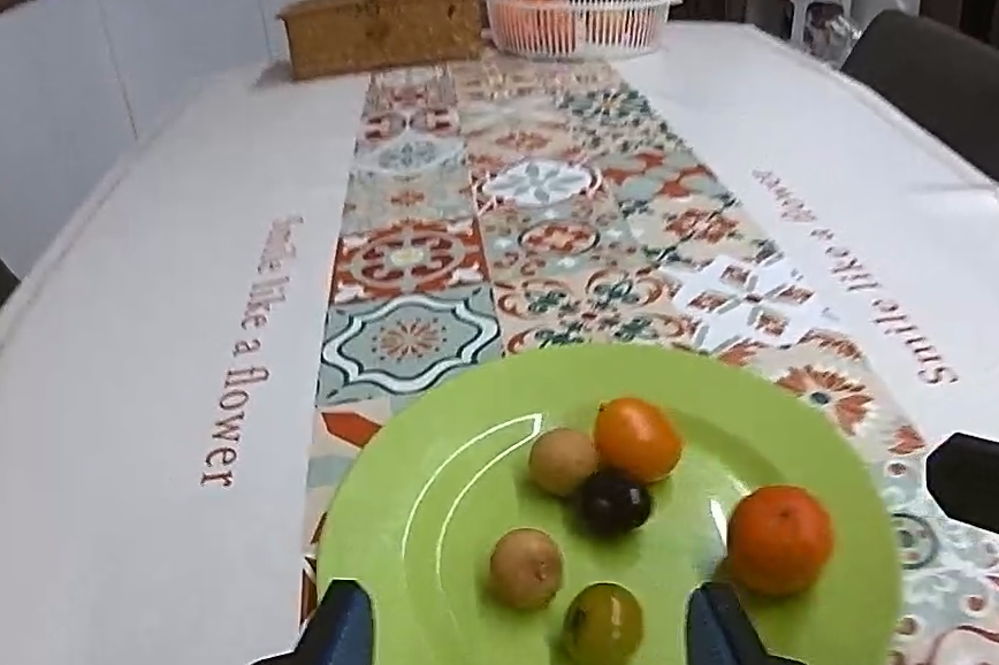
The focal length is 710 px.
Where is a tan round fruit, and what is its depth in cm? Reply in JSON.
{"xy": [527, 560], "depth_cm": 24.0}
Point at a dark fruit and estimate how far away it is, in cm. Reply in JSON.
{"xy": [610, 504], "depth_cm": 26.3}
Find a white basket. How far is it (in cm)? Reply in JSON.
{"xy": [534, 15], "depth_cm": 79.3}
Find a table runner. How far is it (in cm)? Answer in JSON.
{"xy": [521, 203], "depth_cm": 50.1}
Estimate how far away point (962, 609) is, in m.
0.24
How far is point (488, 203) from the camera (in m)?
0.50
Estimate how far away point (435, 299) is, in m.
0.41
